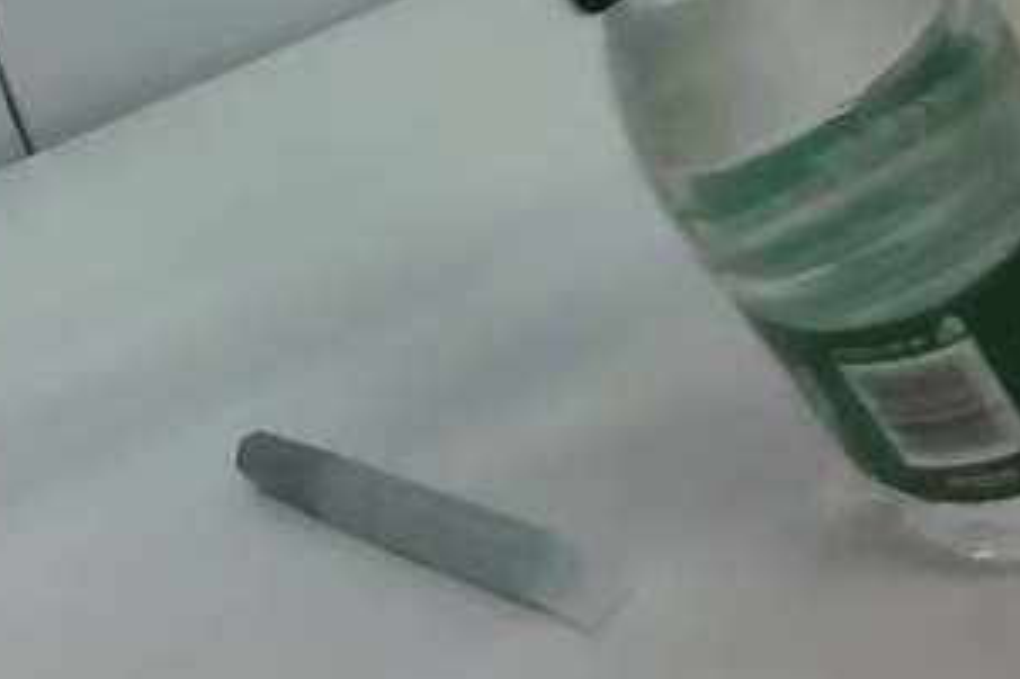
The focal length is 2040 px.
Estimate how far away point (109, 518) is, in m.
0.512
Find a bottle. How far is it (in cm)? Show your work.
Location: (849, 143)
Edges: (677, 224), (1015, 47)
Apparent size = √((1015 - 677)² + (224 - 47)²) = 382 px
Real size ≈ 6.4 cm
Distance = focal length × real size / apparent size = 2040 × 6.4 / 382 = 34.2 cm
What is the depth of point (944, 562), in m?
0.376
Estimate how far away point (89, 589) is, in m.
0.480
